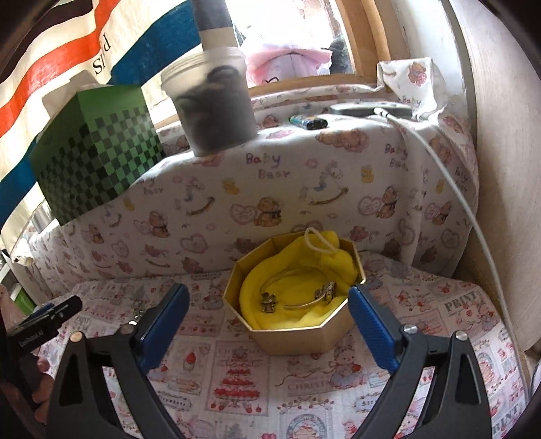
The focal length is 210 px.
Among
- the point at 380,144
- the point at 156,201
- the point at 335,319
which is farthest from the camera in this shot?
the point at 156,201

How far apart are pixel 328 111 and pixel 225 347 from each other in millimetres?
294

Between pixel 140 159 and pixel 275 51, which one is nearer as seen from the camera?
pixel 140 159

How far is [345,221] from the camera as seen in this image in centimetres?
21.5

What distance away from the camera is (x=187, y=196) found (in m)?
0.205

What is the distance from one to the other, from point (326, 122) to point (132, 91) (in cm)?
26.1

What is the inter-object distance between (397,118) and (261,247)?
0.697 ft

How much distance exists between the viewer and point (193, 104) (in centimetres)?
16.7

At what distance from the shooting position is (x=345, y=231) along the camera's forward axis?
224mm

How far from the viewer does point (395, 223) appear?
21.5 cm

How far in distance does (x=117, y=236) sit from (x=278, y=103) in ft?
0.962

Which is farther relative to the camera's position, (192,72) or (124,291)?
(124,291)

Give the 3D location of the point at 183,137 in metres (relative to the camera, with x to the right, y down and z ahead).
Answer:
(-0.129, -0.135, 0.270)

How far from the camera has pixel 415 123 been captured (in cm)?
15.7

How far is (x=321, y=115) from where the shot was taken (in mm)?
209

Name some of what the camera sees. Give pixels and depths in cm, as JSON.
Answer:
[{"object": "gold box", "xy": [304, 333], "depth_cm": 12.6}]

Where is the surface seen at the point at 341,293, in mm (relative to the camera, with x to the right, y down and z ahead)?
(61, 55, 163)

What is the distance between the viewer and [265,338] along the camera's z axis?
0.136 metres
